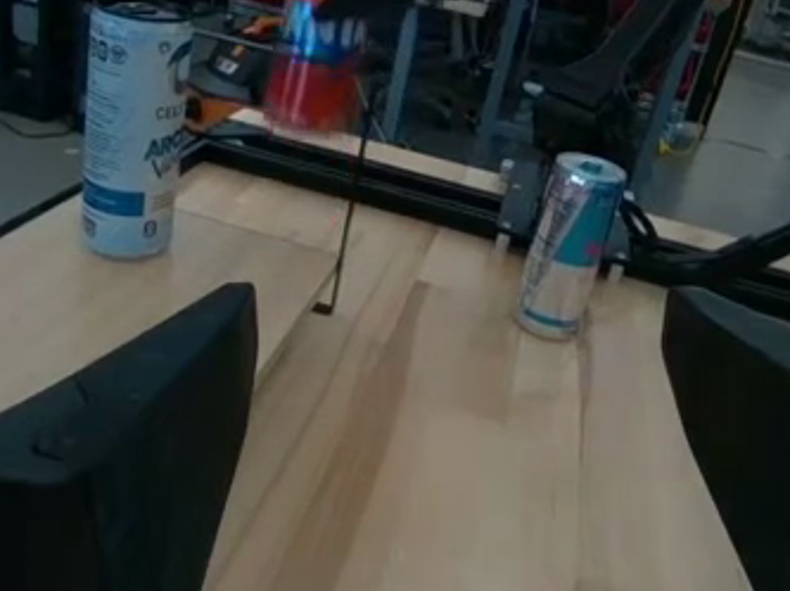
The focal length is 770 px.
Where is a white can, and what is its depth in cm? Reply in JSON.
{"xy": [138, 32], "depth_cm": 43.3}
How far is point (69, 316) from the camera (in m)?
0.418
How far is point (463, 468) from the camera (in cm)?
43.9
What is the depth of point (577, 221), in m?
0.551
